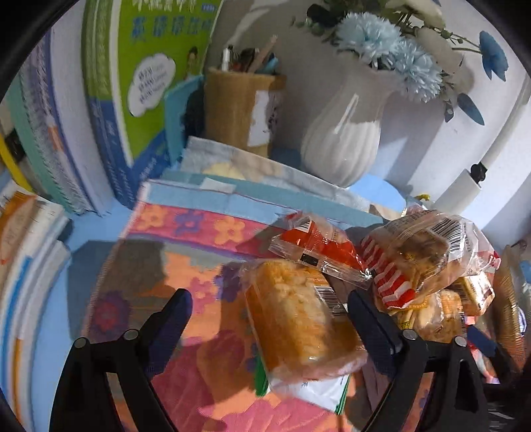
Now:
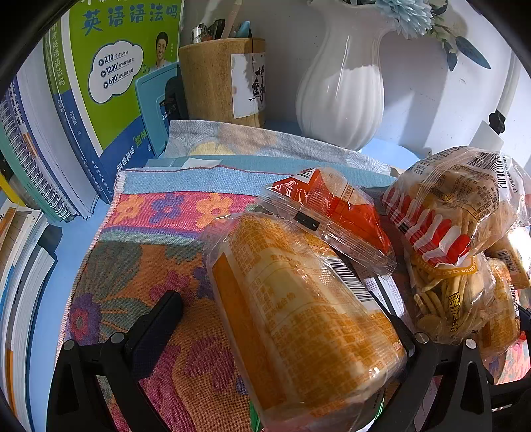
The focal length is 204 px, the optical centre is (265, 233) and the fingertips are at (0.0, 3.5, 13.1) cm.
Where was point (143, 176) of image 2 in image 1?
[166, 189]
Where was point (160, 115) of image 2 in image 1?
[179, 127]
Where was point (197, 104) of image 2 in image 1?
[217, 127]
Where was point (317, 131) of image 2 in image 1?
[317, 167]
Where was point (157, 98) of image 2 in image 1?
[180, 112]
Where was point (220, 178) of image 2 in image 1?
[235, 204]
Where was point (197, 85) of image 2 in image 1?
[221, 111]
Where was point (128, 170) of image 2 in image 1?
[152, 181]
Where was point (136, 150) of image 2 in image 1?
[157, 161]
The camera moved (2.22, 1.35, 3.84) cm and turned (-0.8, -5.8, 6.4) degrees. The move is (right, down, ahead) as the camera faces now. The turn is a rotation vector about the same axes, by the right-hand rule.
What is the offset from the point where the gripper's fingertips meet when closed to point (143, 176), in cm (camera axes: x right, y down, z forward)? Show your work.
Same point in image 1: (166, 189)
Lens distortion: too large to triangulate
Depth by eye ≈ 14.4 cm
Right of the camera ≈ -10.2 cm
Down from the camera ≈ -4.8 cm
From the fingertips = (right, down, depth) - fingertips = (-10.2, -4.8, 14.4) - (0.0, 3.5, 13.1) = (-10.2, -8.3, 1.3) cm
If I closed now, would that point be between the fingertips? no
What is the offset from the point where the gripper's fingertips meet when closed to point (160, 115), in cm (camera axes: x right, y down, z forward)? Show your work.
Same point in image 1: (179, 127)
Lens distortion: too large to triangulate
Depth by eye ≈ 18.4 cm
Right of the camera ≈ -12.2 cm
Down from the camera ≈ -13.6 cm
From the fingertips = (right, down, depth) - fingertips = (-12.2, -13.6, 18.4) - (0.0, 3.5, 13.1) = (-12.2, -17.1, 5.3) cm
If I closed now, would that point be between the fingertips? no
